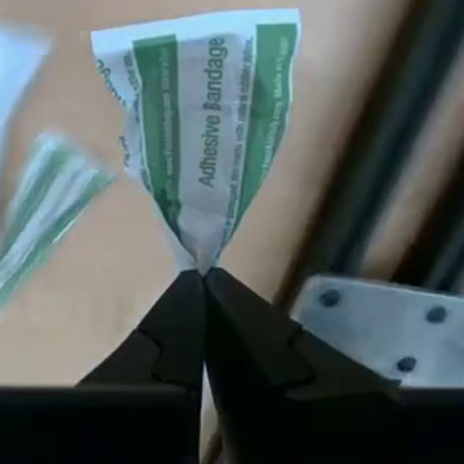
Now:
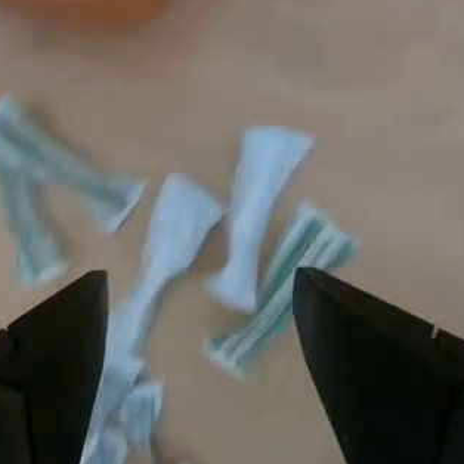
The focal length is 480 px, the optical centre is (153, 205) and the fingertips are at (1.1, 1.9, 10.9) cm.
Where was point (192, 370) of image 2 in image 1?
out of view
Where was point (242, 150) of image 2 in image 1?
out of view
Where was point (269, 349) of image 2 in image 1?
[23, 288]
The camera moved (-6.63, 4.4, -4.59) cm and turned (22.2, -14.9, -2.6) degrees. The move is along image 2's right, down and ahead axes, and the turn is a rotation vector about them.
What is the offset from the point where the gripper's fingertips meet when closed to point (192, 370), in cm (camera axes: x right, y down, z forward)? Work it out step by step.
In image 1: out of view, so can't triangulate
Estimated depth ~ 24.3 cm
Right of the camera = (x - centre x) * depth / focal length = (192 - 153) * 24.3 / 480 = 2.0 cm
Down from the camera = (y - centre y) * depth / focal length = (370 - 205) * 24.3 / 480 = 8.4 cm
From the fingertips = (right, down, depth) - fingertips = (2.0, 8.4, 24.3) - (1.1, 1.9, 10.9) = (0.9, 6.5, 13.4) cm
Is that point where the fingertips would close? no
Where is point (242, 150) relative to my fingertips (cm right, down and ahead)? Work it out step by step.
In image 1: out of view, so can't triangulate
Estimated depth ~ 23.5 cm
Right of the camera = (x - centre x) * depth / focal length = (242 - 153) * 23.5 / 480 = 4.4 cm
Down from the camera = (y - centre y) * depth / focal length = (150 - 205) * 23.5 / 480 = -2.7 cm
From the fingertips = (right, down, depth) - fingertips = (4.4, -2.7, 23.5) - (1.1, 1.9, 10.9) = (3.3, -4.6, 12.6) cm
Is that point where the fingertips would close? no
